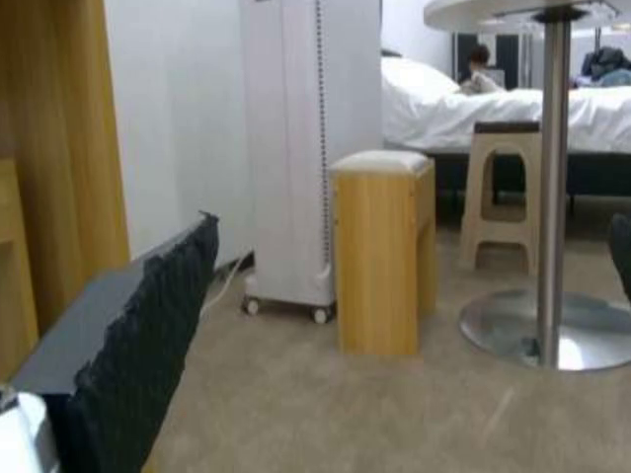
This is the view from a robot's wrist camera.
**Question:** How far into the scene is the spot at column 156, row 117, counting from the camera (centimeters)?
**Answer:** approximately 181.6 centimeters

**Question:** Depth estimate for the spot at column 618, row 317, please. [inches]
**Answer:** approximately 56.7 inches

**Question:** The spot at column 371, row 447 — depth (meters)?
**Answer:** approximately 1.040 meters

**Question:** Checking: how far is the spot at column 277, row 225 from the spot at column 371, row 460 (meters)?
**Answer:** approximately 0.801 meters

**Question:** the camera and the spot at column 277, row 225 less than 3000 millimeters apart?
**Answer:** yes

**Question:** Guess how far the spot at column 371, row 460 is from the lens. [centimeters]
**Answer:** approximately 100.1 centimeters

